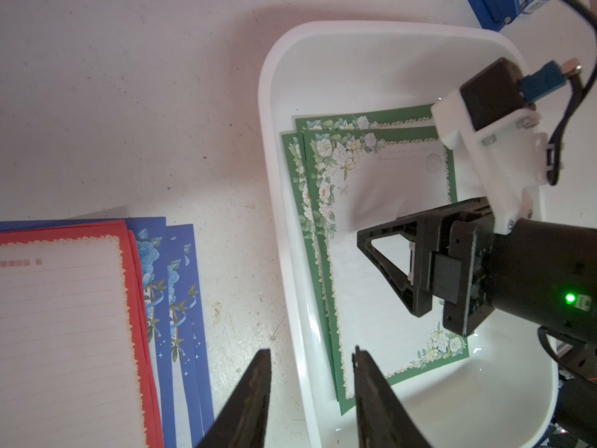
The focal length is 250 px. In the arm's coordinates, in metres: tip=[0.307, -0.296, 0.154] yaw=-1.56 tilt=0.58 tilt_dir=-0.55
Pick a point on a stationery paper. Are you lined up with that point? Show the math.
Stationery paper: pixel (51, 377)
Where the gripper would land: (260, 284)
Gap right in the picture ≈ -0.149 m
Gap up in the picture ≈ -0.052 m
Picture right, in the arm's axes = (cos(yaw), sin(yaw)) = (cos(-1.56), sin(-1.56)) = (0.011, -1.000)
Picture up, in the arm's axes = (-sin(yaw), cos(yaw)) = (1.000, 0.011)
Move = gap right × picture right + gap up × picture up = -0.149 × (0.011, -1.000) + (-0.052) × (1.000, 0.011) = (-0.054, 0.148) m
Target = tip + move = (0.307, -0.296) + (-0.054, 0.148) = (0.253, -0.148) m
Distance to move = √((-0.054)² + 0.148²) = 0.158 m
Lined up (within 0.02 m)? 0.158 ≥ 0.02, so no
